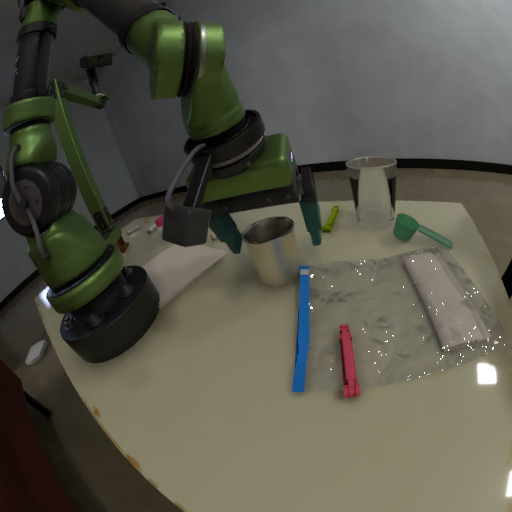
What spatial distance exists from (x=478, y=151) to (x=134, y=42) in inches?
97.98

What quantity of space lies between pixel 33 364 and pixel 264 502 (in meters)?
1.59

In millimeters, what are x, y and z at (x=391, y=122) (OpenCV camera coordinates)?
(1191, -1173, 1596)

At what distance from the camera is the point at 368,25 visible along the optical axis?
1.12 metres

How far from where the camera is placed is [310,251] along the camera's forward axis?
1.082ft

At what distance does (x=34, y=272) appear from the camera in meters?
2.39

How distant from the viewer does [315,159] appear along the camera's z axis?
7.137 ft

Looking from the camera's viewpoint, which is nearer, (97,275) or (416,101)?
(97,275)

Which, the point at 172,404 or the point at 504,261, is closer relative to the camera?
the point at 172,404

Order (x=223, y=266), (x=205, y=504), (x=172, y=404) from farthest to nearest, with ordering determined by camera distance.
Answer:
(x=223, y=266) → (x=172, y=404) → (x=205, y=504)

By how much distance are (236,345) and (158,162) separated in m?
3.68

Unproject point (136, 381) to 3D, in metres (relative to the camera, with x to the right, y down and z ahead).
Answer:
(-0.130, 0.137, 0.208)

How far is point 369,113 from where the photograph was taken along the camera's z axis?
5.411 feet

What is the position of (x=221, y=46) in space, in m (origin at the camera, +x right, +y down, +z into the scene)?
(-0.021, -0.130, 0.104)

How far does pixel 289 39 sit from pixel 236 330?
2.46 meters

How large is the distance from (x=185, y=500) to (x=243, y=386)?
0.11m

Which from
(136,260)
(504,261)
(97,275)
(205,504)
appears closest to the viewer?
(205,504)

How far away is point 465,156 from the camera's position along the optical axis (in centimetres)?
137.0

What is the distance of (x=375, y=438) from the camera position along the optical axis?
0.369ft

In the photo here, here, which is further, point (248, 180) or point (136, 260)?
point (136, 260)

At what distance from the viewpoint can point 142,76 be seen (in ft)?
7.79

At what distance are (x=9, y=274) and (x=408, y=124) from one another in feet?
16.68

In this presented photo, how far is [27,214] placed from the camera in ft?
0.56
